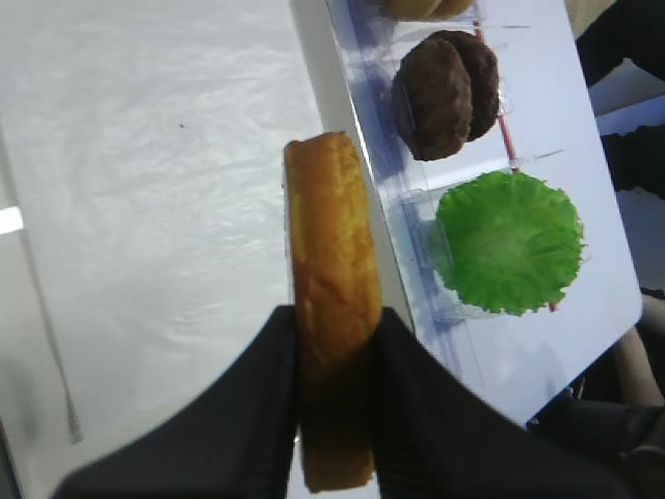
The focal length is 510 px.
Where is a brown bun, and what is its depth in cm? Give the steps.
Location: (336, 274)
Opposite edges: (297, 314), (381, 309)
Size in pixels = sqrt((381 - 297)^2 + (314 - 309)^2) = 84 px
Actual size: about 1.7 cm
Distance = focal length * actual size / size in pixels = 510 * 1.7 / 84 = 10.3 cm
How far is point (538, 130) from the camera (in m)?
0.563
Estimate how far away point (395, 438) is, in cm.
8.2
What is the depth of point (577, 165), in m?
0.603
